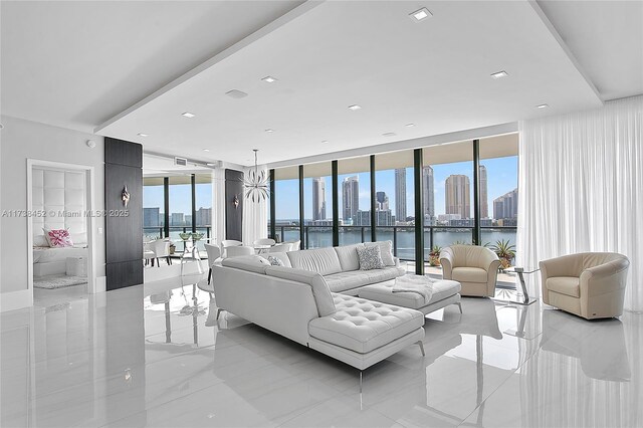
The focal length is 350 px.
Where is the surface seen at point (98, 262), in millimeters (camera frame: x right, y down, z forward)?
(-4159, 911, 6539)

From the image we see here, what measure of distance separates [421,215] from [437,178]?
0.87 meters

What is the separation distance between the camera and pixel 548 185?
18.2 ft

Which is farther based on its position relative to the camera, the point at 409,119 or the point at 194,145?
the point at 194,145

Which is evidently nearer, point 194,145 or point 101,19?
point 101,19

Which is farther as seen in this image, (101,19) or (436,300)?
(436,300)

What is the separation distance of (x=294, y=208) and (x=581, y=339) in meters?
7.21

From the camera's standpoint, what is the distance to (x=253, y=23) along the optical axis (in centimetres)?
295

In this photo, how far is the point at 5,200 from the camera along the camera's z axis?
539 centimetres

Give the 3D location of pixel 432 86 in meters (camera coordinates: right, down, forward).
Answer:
(1.31, -1.50, 4.12)

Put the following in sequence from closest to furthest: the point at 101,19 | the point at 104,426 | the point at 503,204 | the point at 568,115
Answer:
the point at 104,426 < the point at 101,19 < the point at 568,115 < the point at 503,204

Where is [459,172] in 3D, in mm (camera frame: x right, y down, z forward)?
(2807, -847, 7109)

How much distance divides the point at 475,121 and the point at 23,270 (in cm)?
762

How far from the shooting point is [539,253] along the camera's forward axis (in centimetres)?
559

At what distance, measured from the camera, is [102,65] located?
3.71m

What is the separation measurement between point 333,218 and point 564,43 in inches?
243

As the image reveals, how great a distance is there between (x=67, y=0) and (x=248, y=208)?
776 cm

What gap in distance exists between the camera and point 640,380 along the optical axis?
2789 millimetres

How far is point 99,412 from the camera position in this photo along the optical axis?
243cm

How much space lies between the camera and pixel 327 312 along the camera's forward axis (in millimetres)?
3258

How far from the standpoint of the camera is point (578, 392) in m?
2.62

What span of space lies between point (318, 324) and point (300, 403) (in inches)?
28.0

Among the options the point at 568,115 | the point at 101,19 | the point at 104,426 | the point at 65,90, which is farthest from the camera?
the point at 568,115
